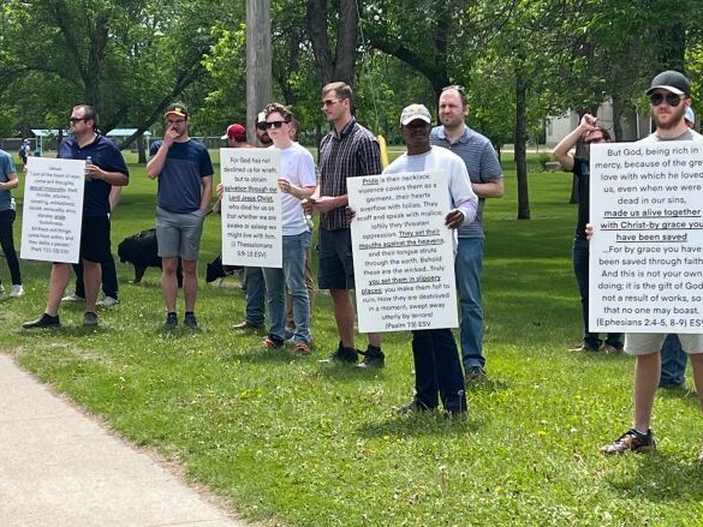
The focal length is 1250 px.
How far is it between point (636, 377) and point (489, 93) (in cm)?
2310

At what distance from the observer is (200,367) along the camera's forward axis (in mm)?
9212

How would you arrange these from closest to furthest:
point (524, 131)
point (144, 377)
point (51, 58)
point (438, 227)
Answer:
point (438, 227) < point (144, 377) < point (524, 131) < point (51, 58)

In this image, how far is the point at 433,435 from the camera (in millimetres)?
6829

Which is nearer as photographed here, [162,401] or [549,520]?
[549,520]

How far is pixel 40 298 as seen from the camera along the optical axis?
13.6 m

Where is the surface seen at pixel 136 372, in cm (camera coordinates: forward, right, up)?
(911, -156, -79)

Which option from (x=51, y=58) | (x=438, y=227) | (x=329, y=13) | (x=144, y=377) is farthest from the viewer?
(x=51, y=58)

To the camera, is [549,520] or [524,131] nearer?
[549,520]

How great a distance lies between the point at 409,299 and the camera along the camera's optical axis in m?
7.10

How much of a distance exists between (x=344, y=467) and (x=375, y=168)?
9.44 feet

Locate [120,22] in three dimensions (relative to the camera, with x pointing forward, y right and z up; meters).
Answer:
(37.65, -6.92, 7.24)

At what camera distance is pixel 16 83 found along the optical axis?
41.0m

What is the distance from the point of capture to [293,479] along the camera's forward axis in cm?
615

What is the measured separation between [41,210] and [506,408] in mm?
5513

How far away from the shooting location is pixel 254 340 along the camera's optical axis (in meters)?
10.6

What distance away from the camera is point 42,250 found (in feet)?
37.3

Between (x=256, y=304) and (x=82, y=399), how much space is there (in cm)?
306

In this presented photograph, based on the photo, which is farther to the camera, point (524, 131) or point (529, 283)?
point (524, 131)

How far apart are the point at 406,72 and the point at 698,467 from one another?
27.1 m

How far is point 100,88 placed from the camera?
3891 centimetres

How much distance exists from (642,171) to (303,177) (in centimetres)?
389

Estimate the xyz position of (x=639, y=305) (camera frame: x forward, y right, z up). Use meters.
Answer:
(6.21, 1.43, -0.21)
